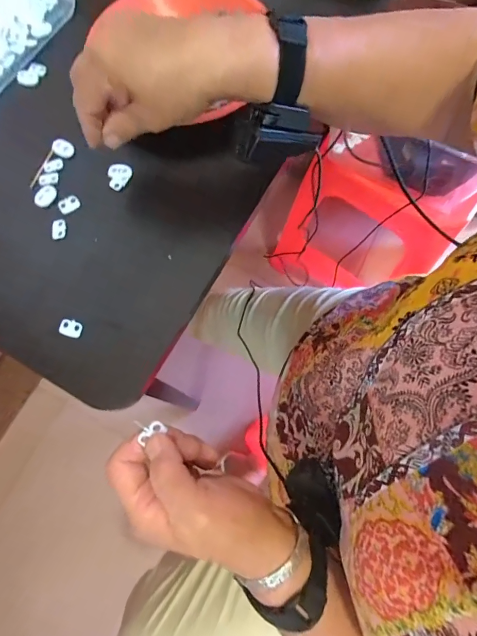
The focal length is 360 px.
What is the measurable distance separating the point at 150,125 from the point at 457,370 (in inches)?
10.44

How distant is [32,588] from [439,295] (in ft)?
3.637

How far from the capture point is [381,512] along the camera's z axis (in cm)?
20.2

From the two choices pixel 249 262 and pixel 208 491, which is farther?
pixel 249 262

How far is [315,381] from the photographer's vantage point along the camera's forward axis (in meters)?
0.341

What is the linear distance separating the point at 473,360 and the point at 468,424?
0.035m

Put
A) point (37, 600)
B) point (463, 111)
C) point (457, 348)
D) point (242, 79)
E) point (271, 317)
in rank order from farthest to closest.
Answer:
point (37, 600) > point (271, 317) > point (463, 111) > point (242, 79) > point (457, 348)

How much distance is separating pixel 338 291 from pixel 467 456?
41.9 centimetres

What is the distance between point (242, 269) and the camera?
3.512ft

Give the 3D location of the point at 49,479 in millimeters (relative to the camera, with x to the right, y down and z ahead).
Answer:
(-505, 429, 947)

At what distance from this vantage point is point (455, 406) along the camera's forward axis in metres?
0.191

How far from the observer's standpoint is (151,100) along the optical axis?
250 mm

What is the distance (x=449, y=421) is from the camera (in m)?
0.188

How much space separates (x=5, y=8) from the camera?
386 millimetres

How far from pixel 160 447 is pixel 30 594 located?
0.963m

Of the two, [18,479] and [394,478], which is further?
[18,479]

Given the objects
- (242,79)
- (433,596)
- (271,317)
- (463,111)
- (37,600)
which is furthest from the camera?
(37,600)

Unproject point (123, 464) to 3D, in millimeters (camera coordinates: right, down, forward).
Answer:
(-72, 92, 222)

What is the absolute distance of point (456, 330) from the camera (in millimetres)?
200

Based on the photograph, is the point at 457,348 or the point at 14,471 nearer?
the point at 457,348

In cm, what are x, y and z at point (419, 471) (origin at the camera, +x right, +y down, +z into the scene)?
(9.9, 8.4, 19.4)

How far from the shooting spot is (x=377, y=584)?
193 millimetres

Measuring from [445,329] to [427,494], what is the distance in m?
0.090
